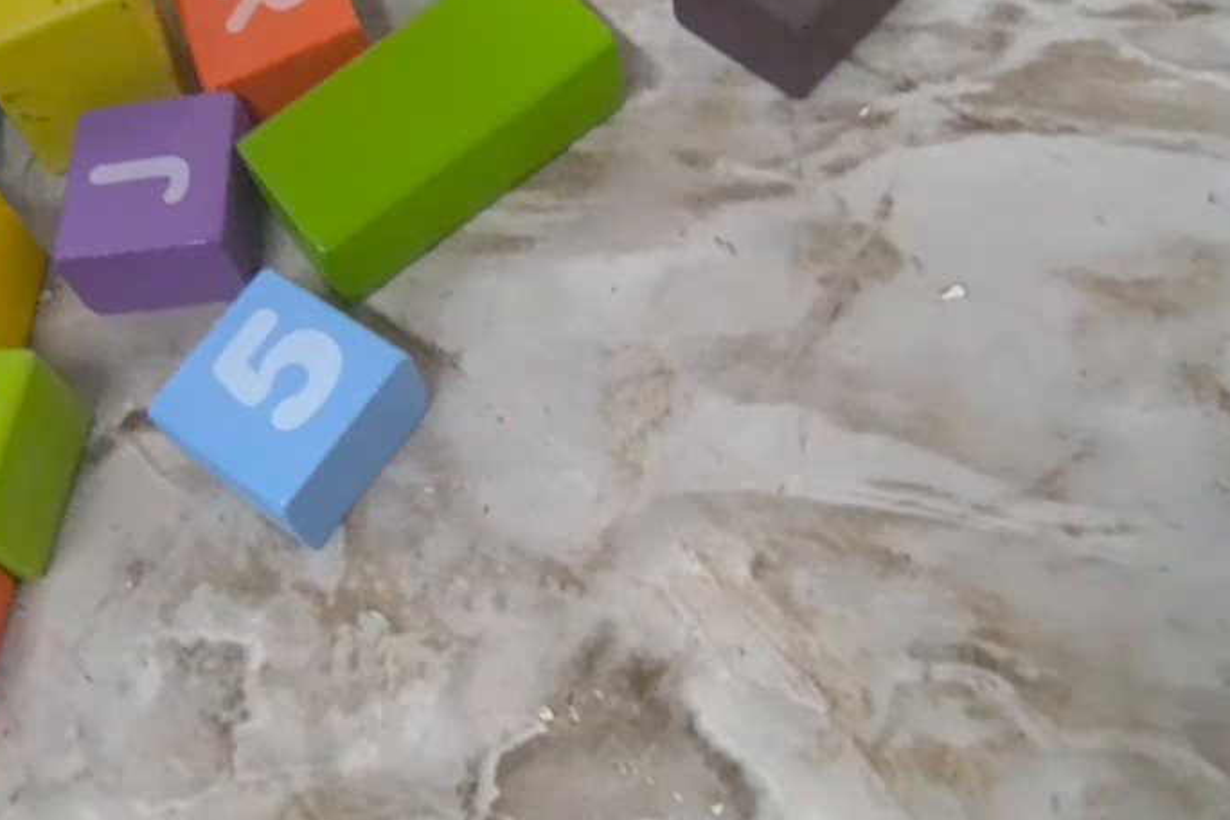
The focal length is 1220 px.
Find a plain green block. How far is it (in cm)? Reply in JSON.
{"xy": [445, 115], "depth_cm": 19.6}
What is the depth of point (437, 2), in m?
0.206
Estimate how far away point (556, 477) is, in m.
0.185
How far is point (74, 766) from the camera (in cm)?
17.9
